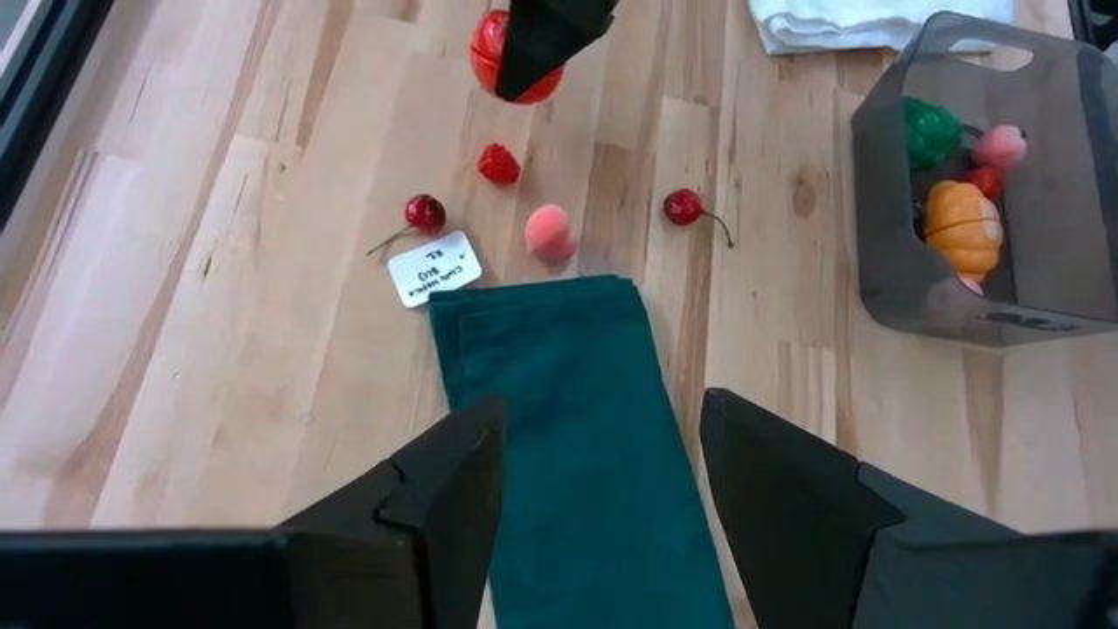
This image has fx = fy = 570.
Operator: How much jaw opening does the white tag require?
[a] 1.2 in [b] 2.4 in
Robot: a
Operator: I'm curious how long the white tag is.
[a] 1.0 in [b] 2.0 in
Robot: b
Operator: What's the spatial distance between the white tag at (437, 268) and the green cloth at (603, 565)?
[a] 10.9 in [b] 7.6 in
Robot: b
